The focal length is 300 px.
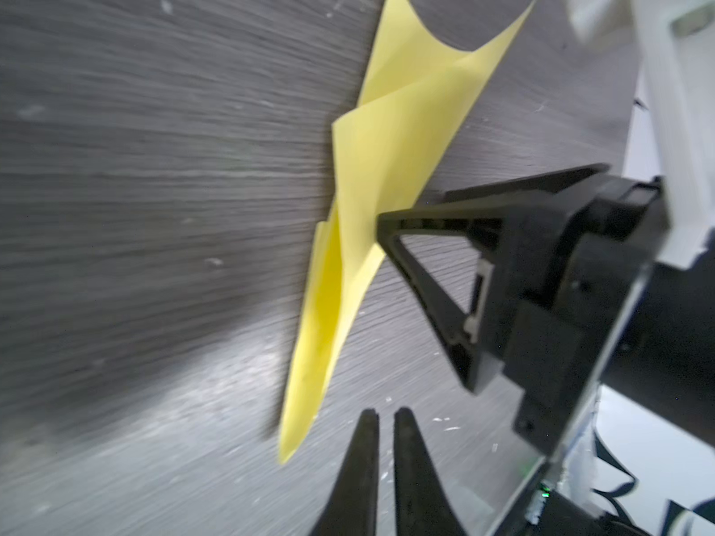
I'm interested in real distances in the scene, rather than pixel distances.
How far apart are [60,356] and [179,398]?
0.034 meters

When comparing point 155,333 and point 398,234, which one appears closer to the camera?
point 155,333

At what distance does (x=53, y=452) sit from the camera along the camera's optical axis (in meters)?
0.093

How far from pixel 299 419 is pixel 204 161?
0.337 feet

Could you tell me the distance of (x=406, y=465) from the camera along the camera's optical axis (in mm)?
71

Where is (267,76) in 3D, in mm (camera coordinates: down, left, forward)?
(-62, 31, 105)

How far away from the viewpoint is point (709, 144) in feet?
0.211

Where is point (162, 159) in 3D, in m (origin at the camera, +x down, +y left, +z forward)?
(-0.030, 0.057, 0.093)

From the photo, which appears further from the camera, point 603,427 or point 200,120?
point 603,427

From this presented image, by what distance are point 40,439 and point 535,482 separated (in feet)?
1.516

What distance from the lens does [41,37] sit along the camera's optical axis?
0.075 metres

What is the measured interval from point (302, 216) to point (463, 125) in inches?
4.51

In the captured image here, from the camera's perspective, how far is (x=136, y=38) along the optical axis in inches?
3.31

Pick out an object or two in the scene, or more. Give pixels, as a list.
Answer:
- paper (363, 186)

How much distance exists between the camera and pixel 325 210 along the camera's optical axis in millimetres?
128

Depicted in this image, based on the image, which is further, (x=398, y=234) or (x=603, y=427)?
(x=603, y=427)

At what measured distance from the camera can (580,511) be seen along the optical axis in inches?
13.22

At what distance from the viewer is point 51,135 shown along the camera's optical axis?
7.9 centimetres
